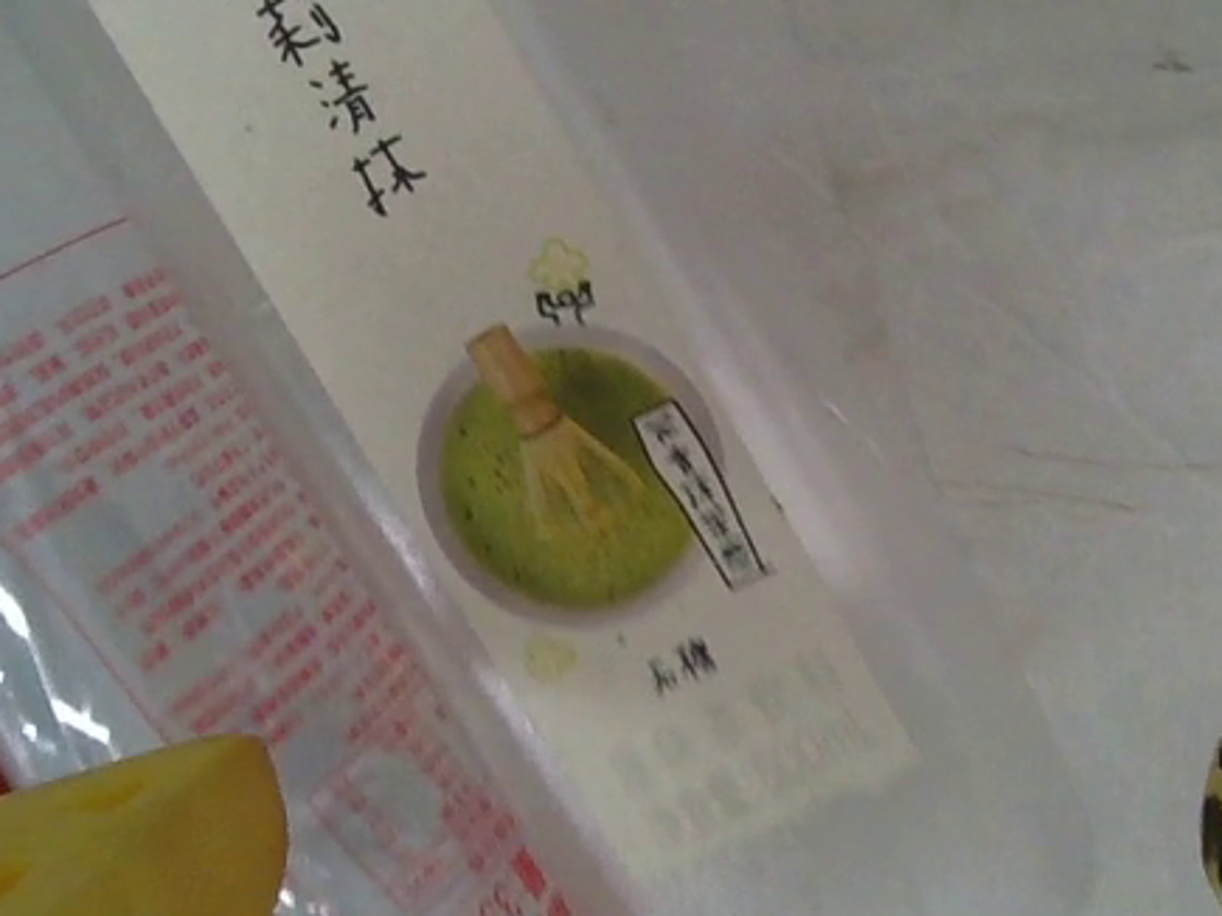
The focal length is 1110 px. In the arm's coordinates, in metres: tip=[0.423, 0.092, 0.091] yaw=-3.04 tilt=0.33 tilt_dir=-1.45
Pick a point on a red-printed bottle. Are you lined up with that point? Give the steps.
Red-printed bottle: at (63, 543)
Going straight down, the gripper lands at: (740, 711)
Error right in the picture ≈ -0.068 m
Error up in the picture ≈ 0.017 m
Picture right, in the arm's axes = (cos(yaw), sin(yaw)) = (cos(-3.04), sin(-3.04)) = (-0.995, -0.101)
Picture up, in the arm's axes = (-sin(yaw), cos(yaw)) = (0.101, -0.995)
Move = error right × picture right + error up × picture up = -0.068 × (-0.995, -0.101) + 0.017 × (0.101, -0.995) = (0.069, -0.010) m
New position = tip + move = (0.423, 0.092) + (0.069, -0.010) = (0.492, 0.082) m
Length of the move = √(0.069² + (-0.010)²) = 0.070 m
Lined up (within 0.02 m)? 0.070 ≥ 0.02, so no
